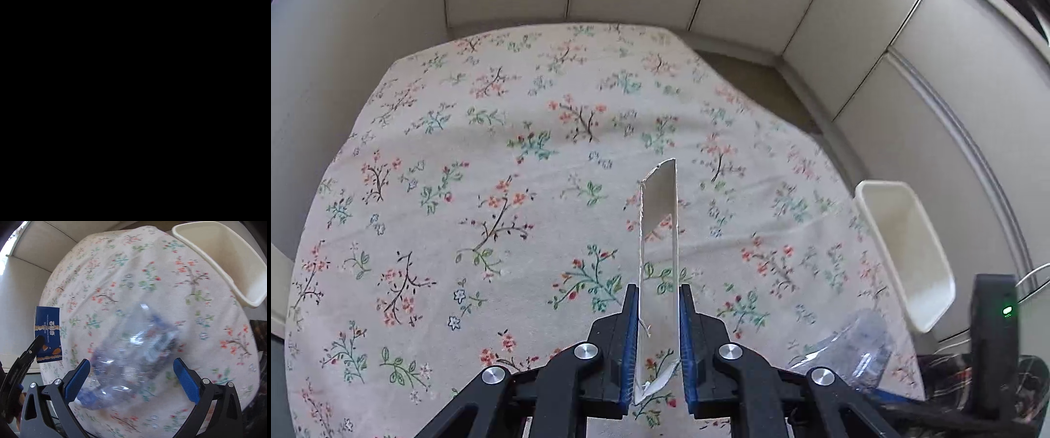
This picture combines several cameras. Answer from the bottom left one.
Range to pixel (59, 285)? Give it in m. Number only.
0.250
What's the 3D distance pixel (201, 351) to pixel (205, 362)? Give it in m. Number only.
0.014
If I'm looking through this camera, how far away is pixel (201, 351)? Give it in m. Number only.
0.096
